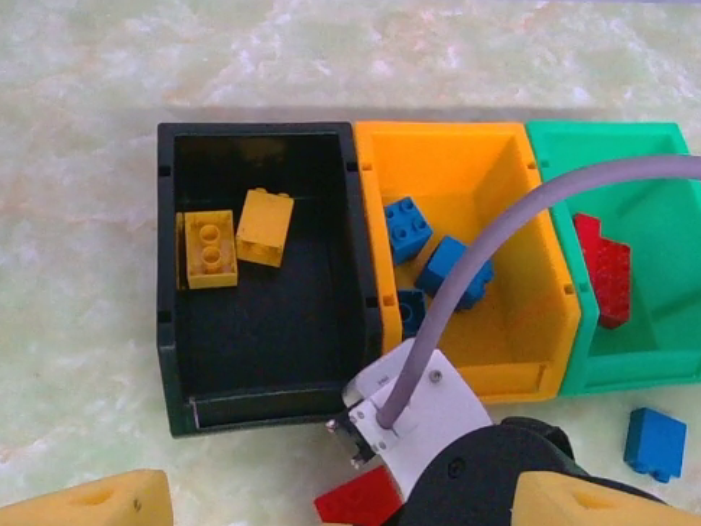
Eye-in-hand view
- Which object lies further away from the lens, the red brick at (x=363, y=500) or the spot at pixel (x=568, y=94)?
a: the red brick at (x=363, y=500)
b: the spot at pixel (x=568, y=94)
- b: the spot at pixel (x=568, y=94)
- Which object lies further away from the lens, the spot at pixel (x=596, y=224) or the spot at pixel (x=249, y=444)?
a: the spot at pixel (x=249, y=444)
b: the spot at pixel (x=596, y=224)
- b: the spot at pixel (x=596, y=224)
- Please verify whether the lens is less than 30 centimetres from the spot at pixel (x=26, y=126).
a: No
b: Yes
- a: No
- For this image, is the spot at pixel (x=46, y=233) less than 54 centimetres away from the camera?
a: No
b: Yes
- b: Yes
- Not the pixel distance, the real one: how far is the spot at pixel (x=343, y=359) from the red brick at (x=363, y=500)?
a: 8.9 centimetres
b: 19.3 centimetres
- a: 8.9 centimetres
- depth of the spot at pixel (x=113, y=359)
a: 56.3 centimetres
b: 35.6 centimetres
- b: 35.6 centimetres
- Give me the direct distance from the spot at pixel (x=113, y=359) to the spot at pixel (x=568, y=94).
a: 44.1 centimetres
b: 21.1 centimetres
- a: 44.1 centimetres
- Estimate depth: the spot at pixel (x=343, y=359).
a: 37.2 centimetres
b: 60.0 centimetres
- a: 37.2 centimetres
